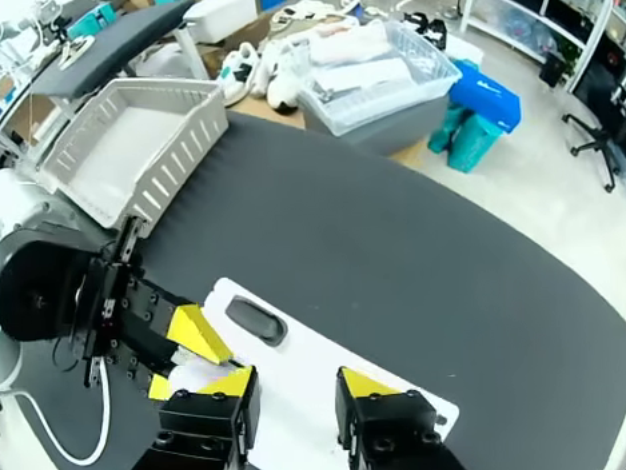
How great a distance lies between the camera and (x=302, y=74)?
677 mm

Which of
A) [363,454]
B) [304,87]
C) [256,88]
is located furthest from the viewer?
[256,88]

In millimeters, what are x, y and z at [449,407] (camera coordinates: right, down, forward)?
(142, 171, 222)

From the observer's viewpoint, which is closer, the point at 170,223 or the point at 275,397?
the point at 275,397

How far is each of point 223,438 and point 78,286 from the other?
0.16 metres

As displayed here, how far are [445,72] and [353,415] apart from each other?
69.5 cm

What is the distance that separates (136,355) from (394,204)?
30.1 cm

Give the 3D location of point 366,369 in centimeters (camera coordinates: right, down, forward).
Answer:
(5.3, 12.9, 24.7)

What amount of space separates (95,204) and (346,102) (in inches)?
20.68

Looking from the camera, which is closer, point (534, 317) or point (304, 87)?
point (534, 317)

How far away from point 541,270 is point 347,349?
27.4 centimetres

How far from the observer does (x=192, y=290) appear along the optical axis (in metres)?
0.30

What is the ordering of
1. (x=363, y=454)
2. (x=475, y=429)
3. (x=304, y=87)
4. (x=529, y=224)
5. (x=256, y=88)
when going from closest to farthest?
(x=363, y=454) → (x=475, y=429) → (x=304, y=87) → (x=256, y=88) → (x=529, y=224)

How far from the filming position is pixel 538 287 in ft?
0.88

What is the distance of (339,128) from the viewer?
525 millimetres

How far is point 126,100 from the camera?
1.513 feet

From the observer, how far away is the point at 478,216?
1.025ft

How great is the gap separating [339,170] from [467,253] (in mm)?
188

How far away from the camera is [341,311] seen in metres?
0.28

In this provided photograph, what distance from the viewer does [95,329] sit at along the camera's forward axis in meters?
0.14

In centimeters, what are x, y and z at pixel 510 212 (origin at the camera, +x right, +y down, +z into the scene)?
(96.8, -13.3, 113.5)

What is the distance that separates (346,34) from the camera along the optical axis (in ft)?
2.33
